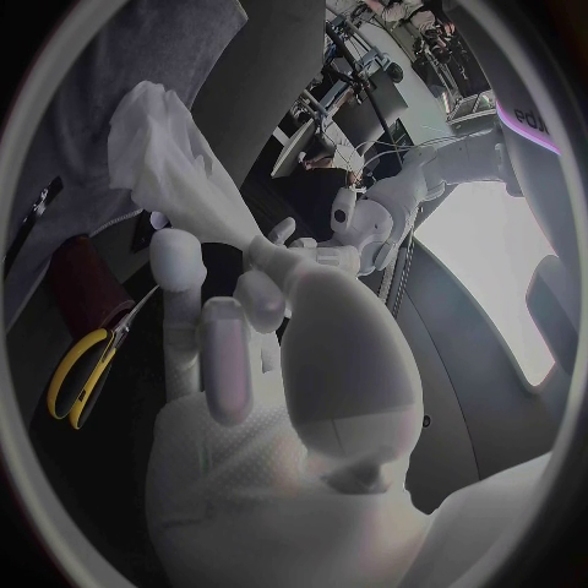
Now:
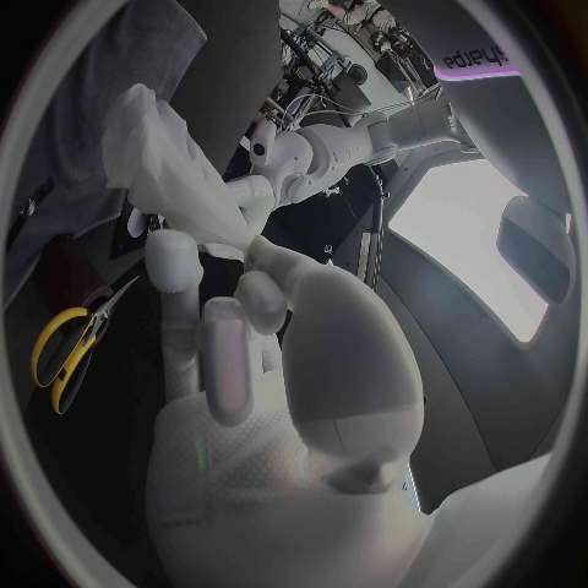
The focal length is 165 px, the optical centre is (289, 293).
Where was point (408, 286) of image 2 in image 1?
[427, 300]
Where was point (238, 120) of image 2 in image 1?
[273, 110]
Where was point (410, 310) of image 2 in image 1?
[426, 326]
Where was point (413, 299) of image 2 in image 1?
[430, 315]
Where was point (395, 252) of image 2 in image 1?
[416, 263]
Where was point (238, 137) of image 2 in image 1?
[271, 128]
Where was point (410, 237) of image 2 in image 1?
[434, 250]
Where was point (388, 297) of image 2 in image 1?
[406, 307]
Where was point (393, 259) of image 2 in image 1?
[415, 269]
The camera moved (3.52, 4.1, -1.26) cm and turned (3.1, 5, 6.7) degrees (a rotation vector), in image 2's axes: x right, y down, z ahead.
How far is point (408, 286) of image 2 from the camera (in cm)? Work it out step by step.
Match in image 1: (427, 300)
Lens distortion: too large to triangulate
Estimated depth ≈ 148.3 cm
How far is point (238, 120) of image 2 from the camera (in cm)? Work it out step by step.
Match in image 1: (273, 110)
Lens distortion: too large to triangulate
Estimated depth ≈ 40.9 cm
